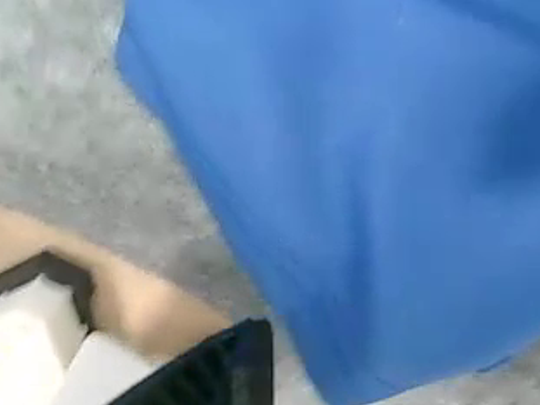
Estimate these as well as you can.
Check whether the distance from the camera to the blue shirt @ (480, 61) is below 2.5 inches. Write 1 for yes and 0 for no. 0
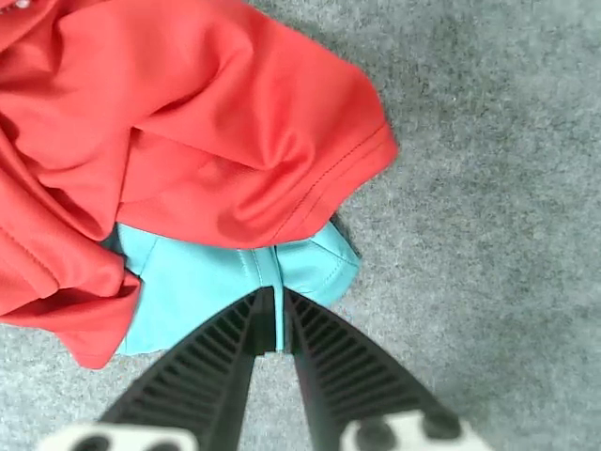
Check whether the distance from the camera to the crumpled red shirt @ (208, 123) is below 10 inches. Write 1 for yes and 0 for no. 1
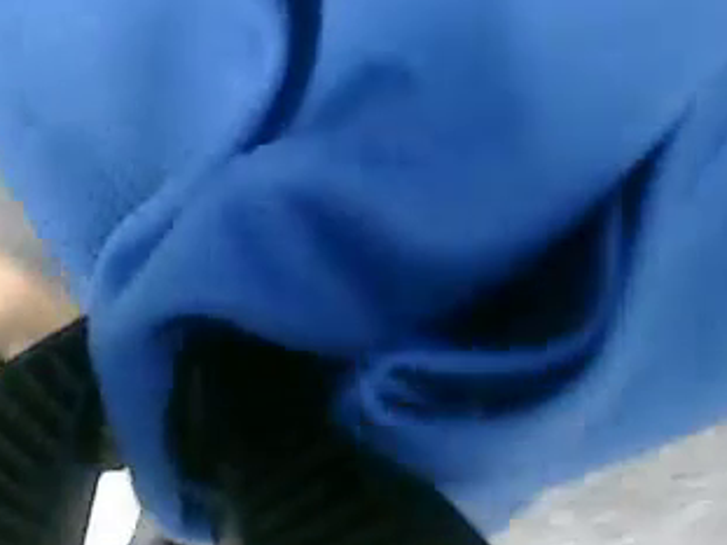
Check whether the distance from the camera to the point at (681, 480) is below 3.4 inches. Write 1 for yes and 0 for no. 0
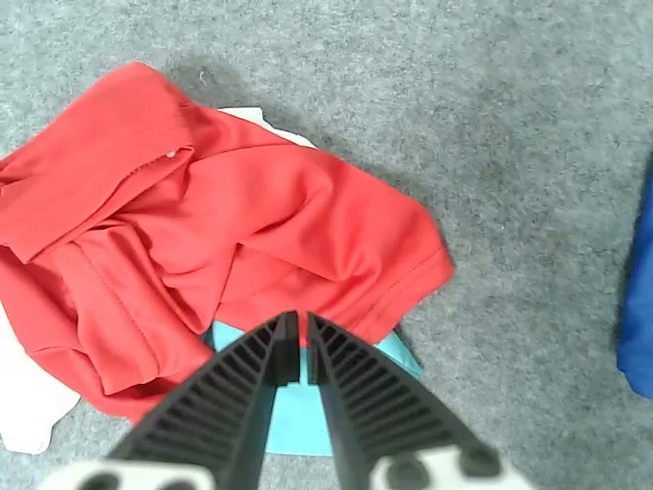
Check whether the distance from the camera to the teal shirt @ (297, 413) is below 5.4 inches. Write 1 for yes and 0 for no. 0
